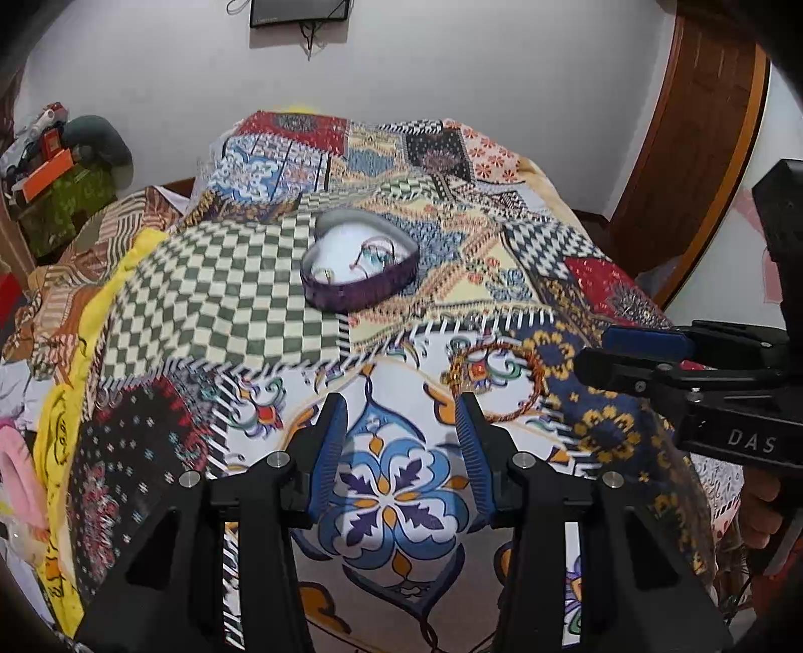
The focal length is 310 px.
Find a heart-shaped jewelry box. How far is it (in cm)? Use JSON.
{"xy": [361, 259], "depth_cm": 25.2}
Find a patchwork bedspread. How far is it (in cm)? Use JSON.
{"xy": [216, 361], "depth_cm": 18.7}
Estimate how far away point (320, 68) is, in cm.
93.2
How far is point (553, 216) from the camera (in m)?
0.527
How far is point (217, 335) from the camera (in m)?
0.202
